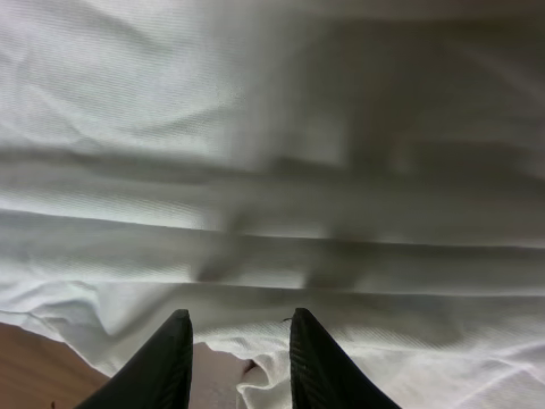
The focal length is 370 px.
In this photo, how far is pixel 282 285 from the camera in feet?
0.354

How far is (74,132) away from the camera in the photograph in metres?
0.099

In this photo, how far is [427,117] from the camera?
83 mm

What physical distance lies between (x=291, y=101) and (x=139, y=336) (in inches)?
3.61

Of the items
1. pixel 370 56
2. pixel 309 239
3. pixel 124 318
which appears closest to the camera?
pixel 370 56

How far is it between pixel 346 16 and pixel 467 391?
0.112 m

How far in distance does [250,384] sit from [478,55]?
0.114 m

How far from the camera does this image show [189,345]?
0.089m

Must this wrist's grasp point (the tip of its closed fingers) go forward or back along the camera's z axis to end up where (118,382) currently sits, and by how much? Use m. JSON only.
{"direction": "back", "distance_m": 0.037}

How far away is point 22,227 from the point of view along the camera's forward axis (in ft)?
0.383

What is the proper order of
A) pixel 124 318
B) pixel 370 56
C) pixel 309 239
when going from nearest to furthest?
1. pixel 370 56
2. pixel 309 239
3. pixel 124 318

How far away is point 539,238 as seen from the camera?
9.0cm

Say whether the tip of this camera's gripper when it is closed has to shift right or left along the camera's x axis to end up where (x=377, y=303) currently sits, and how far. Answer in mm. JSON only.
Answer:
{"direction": "right", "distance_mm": 37}

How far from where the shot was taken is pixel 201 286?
0.373 ft

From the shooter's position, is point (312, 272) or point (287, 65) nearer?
point (287, 65)

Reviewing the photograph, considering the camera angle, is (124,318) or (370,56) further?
(124,318)

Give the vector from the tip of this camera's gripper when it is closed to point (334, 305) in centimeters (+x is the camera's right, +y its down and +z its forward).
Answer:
(2.6, -0.6, 1.2)

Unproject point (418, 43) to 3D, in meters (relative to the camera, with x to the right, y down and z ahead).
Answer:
(0.029, -0.032, 0.076)

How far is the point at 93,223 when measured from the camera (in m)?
0.113

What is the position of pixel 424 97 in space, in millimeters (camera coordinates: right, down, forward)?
(32, -23, 81)

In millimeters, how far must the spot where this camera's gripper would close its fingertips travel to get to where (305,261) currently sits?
27

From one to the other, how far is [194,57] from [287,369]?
0.096 metres

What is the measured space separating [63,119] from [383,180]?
86 millimetres

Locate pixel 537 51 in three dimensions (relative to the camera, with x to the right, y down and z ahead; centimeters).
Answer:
(5.0, -2.9, 7.3)

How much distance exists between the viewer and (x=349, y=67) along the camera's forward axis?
0.081 metres
